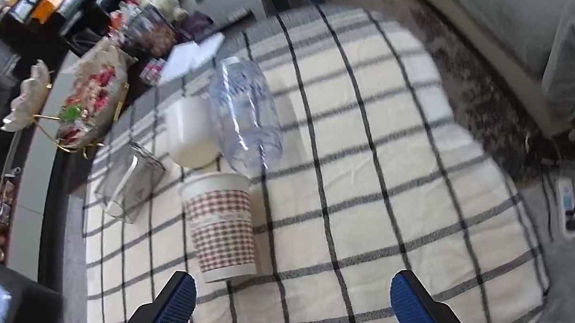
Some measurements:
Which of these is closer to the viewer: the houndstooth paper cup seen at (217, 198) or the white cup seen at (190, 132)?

The houndstooth paper cup is closer to the camera.

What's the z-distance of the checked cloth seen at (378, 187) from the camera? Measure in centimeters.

I'd estimate 25.9 cm.

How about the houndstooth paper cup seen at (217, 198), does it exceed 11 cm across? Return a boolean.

false

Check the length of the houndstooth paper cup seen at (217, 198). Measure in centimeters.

Around 9.4 cm, longest side.

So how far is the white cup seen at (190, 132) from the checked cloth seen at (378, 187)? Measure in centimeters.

Straight line: 20.4 cm.

